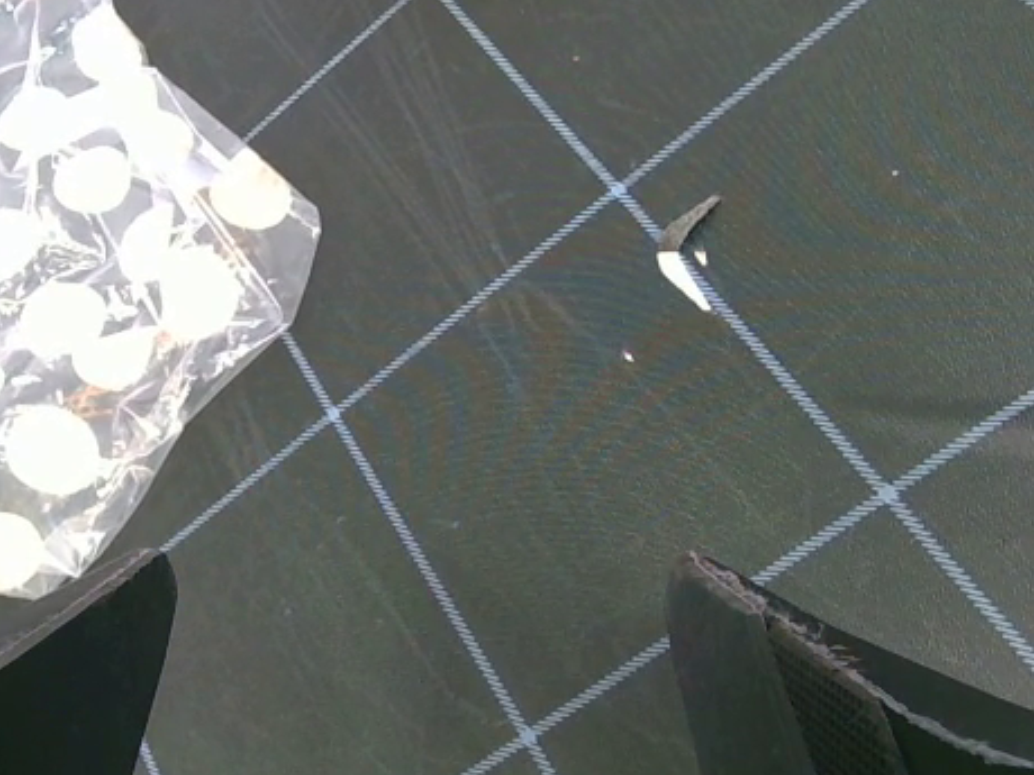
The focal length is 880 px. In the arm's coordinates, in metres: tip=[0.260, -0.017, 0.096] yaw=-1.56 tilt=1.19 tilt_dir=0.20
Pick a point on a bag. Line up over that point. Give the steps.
Bag: at (25, 257)
Where the gripper would land: (554, 627)
Error right in the image ≈ -0.188 m
Error up in the image ≈ 0.137 m
Image right, in the arm's axes = (cos(yaw), sin(yaw)) = (cos(-1.56), sin(-1.56)) = (0.011, -1.000)
Image up, in the arm's axes = (-sin(yaw), cos(yaw)) = (1.000, 0.011)
Move = error right × image right + error up × image up = -0.188 × (0.011, -1.000) + 0.137 × (1.000, 0.011) = (0.135, 0.190) m
Target = tip + move = (0.260, -0.017) + (0.135, 0.190) = (0.395, 0.173) m
Length of the move = √(0.135² + 0.190²) = 0.233 m
Lined up to begin with (within 0.02 m)? 0.233 ≥ 0.02, so no
